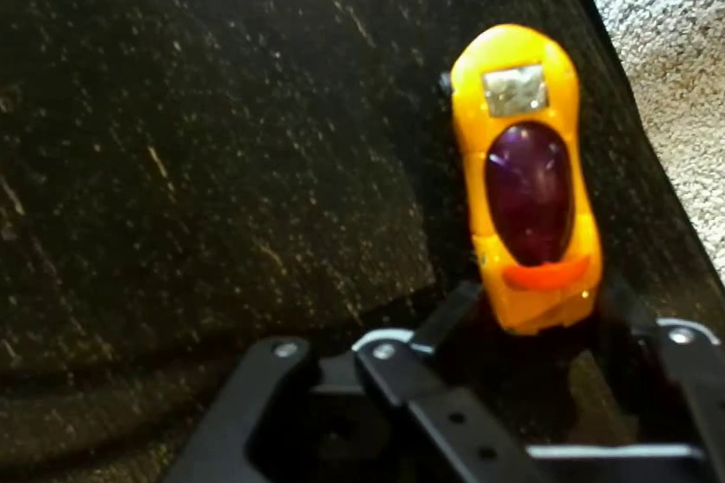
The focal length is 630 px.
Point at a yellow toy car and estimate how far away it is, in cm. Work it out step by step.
Pixel: (528, 182)
Edges: (505, 25), (545, 327)
Apparent size = sqrt((545 - 505)^2 + (327 - 25)^2) = 305 px
True size ≈ 7.1 cm
Depth = focal length * true size / apparent size = 630 * 7.1 / 305 = 14.7 cm
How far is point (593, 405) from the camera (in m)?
0.177
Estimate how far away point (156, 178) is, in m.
0.155
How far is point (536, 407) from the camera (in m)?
0.173
